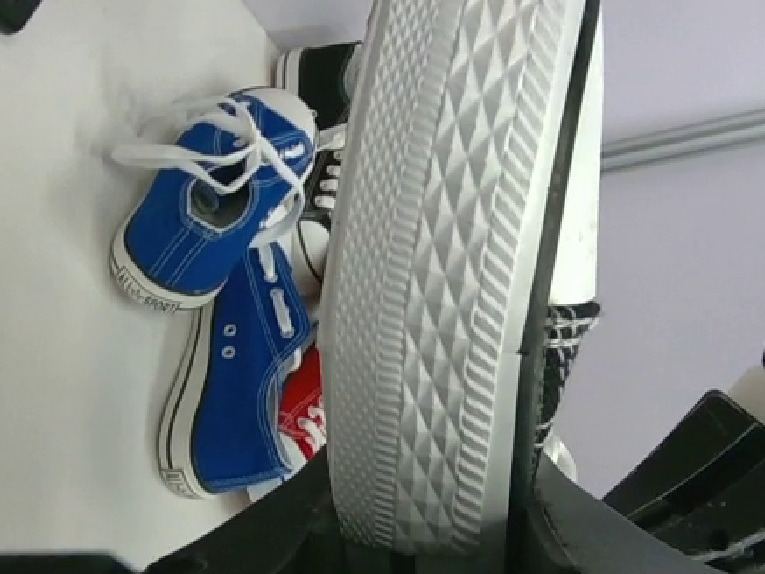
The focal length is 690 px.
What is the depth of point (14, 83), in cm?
36.4
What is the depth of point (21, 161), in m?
0.360
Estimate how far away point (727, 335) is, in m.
0.798
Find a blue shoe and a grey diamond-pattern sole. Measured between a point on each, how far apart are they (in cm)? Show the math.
Blue shoe: at (223, 198), depth: about 41.4 cm
Grey diamond-pattern sole: at (468, 60), depth: about 8.1 cm
Gap across the image: about 14.2 cm
Depth gap = 41.4 - 8.1 = 33.3 cm
Total distance = sqrt(gap across the image^2 + depth gap^2) = sqrt(14.2^2 + 33.3^2) = 36.2 cm
